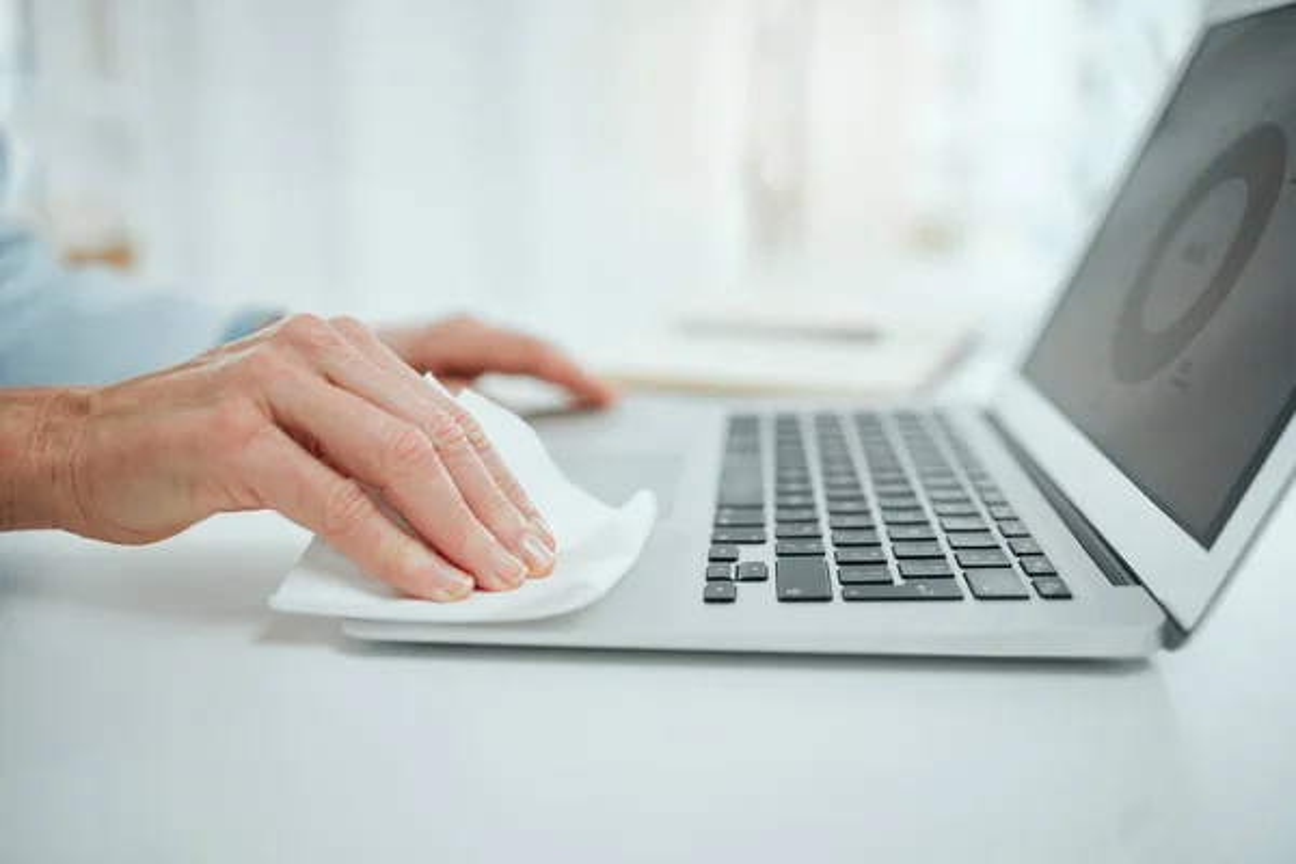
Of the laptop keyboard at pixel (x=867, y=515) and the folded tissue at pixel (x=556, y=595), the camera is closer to the folded tissue.
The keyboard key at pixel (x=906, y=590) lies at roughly 50.7 centimetres from the camera.
